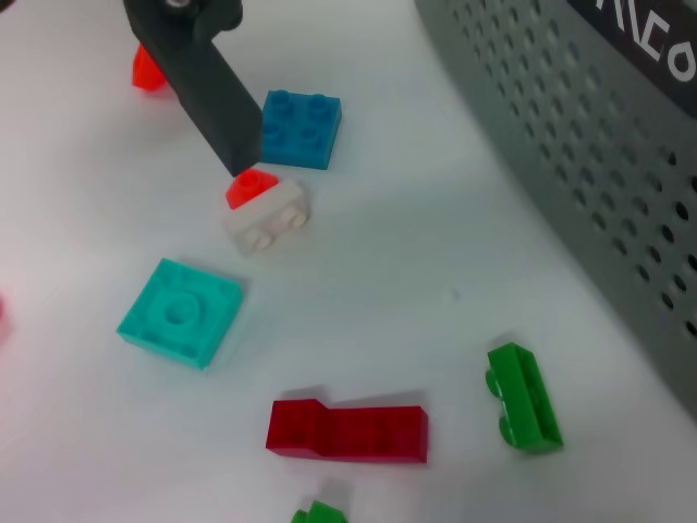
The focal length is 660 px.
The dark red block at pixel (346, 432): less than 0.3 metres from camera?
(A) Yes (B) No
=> A
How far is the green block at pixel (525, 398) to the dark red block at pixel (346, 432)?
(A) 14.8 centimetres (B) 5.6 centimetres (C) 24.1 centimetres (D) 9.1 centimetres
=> B
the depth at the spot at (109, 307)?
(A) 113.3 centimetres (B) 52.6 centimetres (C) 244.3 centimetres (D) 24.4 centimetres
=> D
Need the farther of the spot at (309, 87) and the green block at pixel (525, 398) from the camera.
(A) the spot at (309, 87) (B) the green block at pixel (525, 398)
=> A
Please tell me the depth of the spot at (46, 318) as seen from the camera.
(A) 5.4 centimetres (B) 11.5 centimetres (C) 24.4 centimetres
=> C
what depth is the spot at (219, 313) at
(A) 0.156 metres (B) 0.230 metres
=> B
